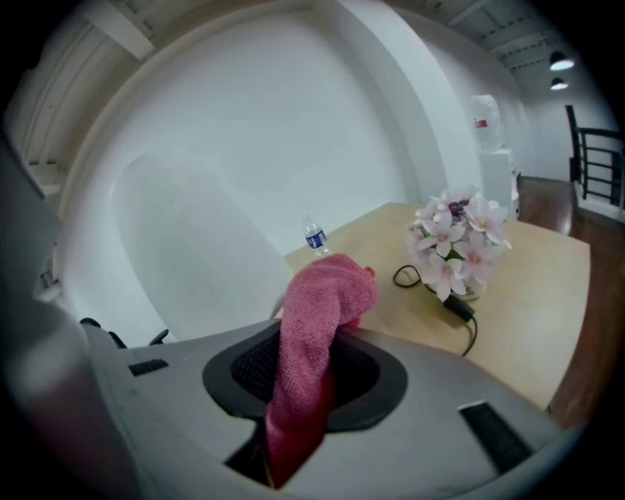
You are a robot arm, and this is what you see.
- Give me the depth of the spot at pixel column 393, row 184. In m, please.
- 0.889 m
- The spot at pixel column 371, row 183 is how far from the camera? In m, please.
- 0.872 m
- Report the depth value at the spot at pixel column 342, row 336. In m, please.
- 0.081 m
